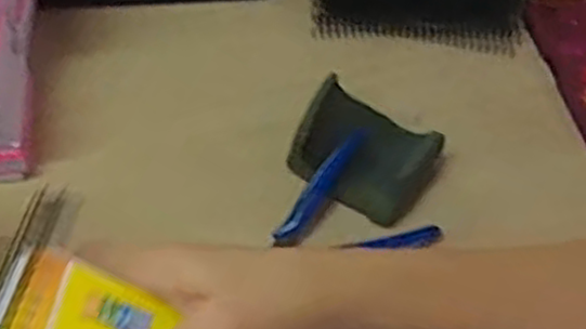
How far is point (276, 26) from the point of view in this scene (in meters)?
0.625

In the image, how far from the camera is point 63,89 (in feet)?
1.899

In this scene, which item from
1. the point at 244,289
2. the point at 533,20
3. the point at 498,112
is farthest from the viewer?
the point at 533,20

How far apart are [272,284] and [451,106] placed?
314 mm

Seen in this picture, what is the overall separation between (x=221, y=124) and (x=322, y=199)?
0.332 feet

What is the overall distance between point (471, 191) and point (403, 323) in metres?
0.221

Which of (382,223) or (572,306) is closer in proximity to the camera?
(572,306)

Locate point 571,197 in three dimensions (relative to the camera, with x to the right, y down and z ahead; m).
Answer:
(0.192, 0.023, 0.556)

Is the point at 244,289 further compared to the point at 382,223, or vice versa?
the point at 382,223

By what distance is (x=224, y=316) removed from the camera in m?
0.306

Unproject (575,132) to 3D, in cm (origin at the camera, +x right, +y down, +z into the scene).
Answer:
(20.9, -2.4, 59.3)

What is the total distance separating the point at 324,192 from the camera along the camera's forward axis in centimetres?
52.1

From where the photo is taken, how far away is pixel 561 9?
0.678 m

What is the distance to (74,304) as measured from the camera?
316 millimetres

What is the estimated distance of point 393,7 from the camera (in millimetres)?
679

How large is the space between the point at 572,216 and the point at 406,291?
0.245 meters

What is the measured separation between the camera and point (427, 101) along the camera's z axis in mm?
592

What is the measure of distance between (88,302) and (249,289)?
0.223 ft

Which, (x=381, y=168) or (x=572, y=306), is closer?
(x=572, y=306)

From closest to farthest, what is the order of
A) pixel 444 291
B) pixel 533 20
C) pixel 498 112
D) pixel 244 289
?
pixel 244 289 < pixel 444 291 < pixel 498 112 < pixel 533 20

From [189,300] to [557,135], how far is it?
0.366m

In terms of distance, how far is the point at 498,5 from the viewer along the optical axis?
0.674m

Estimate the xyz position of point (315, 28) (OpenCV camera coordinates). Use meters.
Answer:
(0.018, -0.110, 0.634)
